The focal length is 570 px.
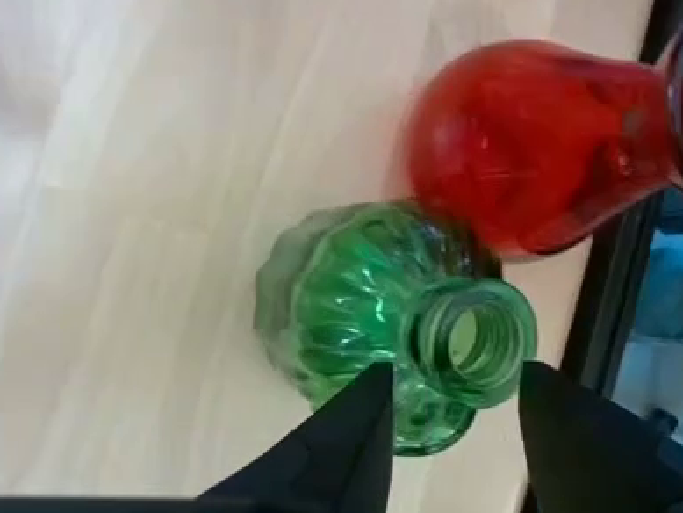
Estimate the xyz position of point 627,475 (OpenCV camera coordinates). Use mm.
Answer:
(33, 25, 61)

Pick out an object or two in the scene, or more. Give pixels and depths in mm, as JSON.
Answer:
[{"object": "red vase", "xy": [555, 139], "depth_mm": 157}, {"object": "small green vase", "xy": [388, 325], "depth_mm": 140}]

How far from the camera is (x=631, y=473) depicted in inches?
2.39

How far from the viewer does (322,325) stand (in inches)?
5.76

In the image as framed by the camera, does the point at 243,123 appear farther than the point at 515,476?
No

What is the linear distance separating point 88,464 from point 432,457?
0.372 ft

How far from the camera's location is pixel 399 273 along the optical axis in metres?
0.144

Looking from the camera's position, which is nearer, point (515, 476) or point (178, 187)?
point (178, 187)

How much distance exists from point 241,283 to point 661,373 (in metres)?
1.347

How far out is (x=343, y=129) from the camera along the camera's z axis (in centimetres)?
18.7

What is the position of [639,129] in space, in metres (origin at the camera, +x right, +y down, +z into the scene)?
(0.077, -0.033, 0.140)

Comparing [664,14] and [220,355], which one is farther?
[664,14]

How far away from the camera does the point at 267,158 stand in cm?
18.0

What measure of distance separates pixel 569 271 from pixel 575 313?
19mm

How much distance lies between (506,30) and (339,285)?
12.5 centimetres

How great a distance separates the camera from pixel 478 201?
6.84 inches

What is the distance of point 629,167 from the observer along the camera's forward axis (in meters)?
0.146

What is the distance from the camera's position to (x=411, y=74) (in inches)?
7.66
